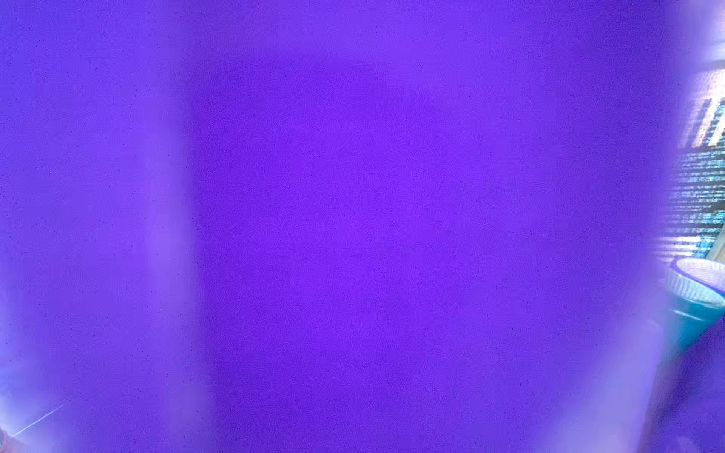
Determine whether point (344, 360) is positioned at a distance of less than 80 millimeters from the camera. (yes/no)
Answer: yes
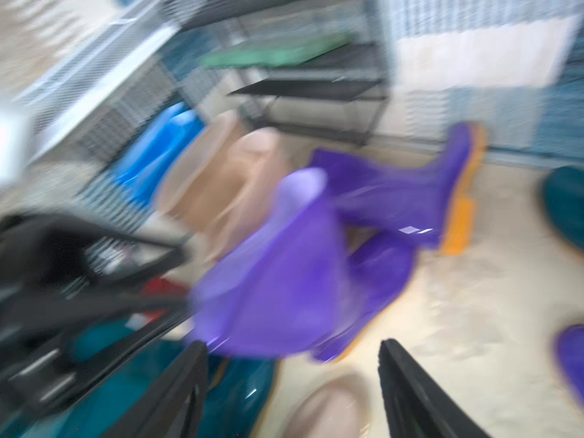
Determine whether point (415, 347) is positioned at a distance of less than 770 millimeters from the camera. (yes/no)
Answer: yes
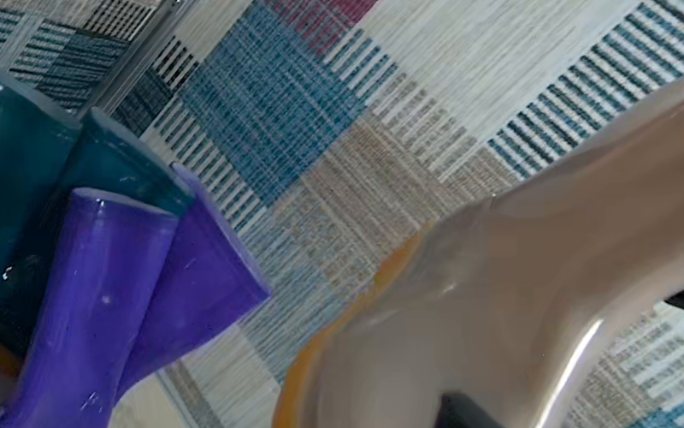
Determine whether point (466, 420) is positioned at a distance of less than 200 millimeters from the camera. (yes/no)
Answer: yes
